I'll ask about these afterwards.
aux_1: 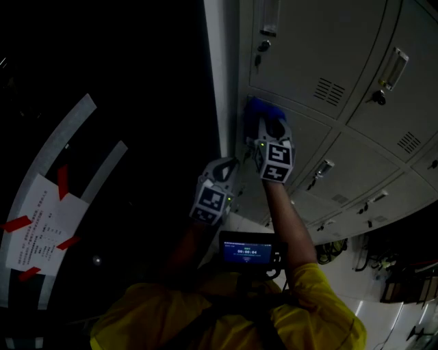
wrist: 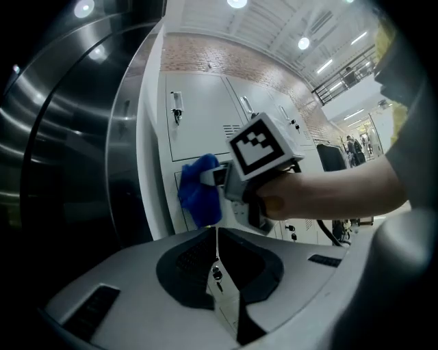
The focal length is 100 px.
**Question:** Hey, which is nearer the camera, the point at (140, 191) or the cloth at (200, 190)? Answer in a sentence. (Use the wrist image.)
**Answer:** The point at (140, 191) is the nearer one.

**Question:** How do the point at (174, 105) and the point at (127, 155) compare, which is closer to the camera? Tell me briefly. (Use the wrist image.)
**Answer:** The point at (127, 155), I think.

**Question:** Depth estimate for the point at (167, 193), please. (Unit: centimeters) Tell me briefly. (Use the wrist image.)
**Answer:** 23.3 centimeters, roughly.

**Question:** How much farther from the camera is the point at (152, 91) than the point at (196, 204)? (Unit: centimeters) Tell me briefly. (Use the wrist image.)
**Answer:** Close to 7.0 centimeters.

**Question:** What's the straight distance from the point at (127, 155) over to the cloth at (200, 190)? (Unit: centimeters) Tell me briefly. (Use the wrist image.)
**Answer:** About 15.2 centimeters apart.

